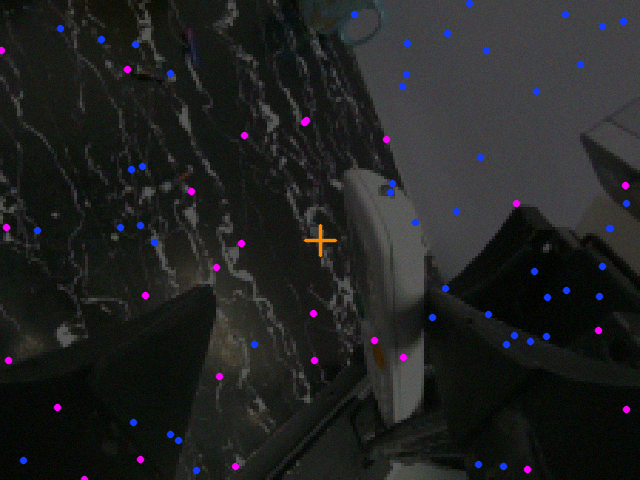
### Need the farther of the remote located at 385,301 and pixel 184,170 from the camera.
pixel 184,170

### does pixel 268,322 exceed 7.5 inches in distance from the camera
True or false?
true

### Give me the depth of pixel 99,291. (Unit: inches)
13 inches

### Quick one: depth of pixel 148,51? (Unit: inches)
16 inches

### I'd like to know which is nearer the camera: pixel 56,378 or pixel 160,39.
pixel 56,378

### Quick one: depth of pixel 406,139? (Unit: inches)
29 inches

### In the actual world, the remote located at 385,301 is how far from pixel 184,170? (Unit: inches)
13 inches

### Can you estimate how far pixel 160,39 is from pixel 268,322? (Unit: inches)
13 inches

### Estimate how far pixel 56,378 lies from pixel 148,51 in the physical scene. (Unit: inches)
17 inches

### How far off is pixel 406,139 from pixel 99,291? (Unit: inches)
23 inches

